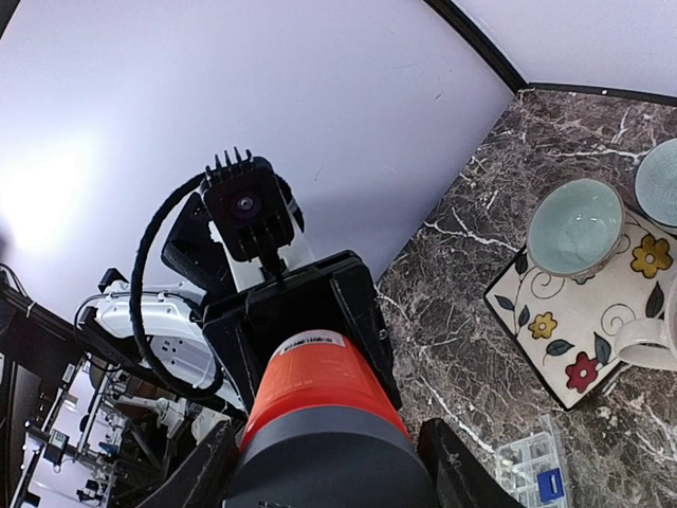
What should the robot do to move the floral tile near (563, 322) to where the teal bowl near (574, 235) is? Give the distances along the camera's left/right, up/down and forward/back. Give it in m. Count right and up and forward as positive.
+0.018, +0.096, +0.005
Tell me: left or right, which way does the mug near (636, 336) have to move in this photo to be in line with the gripper?
left
which way does the mug move in the image to get to the teal bowl near (574, 235), up or down?
up
